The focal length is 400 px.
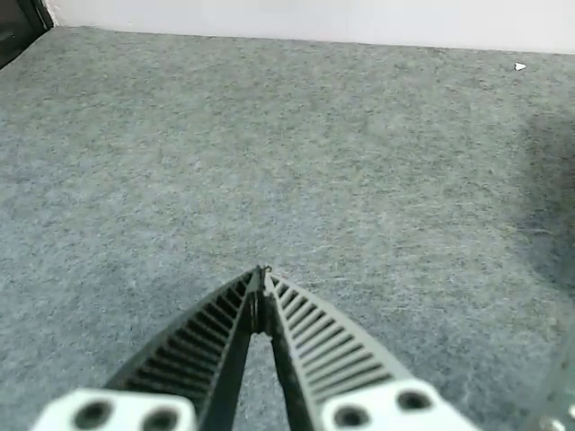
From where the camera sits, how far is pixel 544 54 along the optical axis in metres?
0.384

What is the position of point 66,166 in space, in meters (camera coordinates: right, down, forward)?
(-0.184, -0.040, 0.339)

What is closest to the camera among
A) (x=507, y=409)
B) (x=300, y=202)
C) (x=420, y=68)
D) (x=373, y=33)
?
(x=507, y=409)

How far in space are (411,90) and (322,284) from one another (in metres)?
0.217

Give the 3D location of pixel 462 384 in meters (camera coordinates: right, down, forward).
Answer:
(0.084, 0.082, 0.195)

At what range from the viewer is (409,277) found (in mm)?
237

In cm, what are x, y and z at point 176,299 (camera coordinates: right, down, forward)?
(-6.6, 5.1, 24.2)

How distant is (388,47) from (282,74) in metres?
0.116

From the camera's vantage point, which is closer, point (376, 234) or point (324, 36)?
point (376, 234)

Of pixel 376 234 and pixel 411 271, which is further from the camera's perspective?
pixel 376 234

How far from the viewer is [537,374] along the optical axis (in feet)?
0.638

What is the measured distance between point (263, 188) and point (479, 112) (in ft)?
0.623

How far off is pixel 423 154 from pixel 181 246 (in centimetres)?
18.9

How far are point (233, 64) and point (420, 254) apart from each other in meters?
0.292

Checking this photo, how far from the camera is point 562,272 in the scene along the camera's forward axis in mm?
230

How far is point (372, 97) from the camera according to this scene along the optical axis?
1.193 ft

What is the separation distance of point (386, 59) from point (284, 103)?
0.392ft

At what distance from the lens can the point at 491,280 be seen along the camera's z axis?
9.10 inches

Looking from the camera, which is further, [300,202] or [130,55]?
[130,55]

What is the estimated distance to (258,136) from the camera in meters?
0.342

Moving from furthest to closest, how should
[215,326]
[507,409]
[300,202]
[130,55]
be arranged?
[130,55], [300,202], [507,409], [215,326]

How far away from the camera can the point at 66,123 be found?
15.07 inches

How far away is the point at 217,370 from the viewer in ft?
0.291
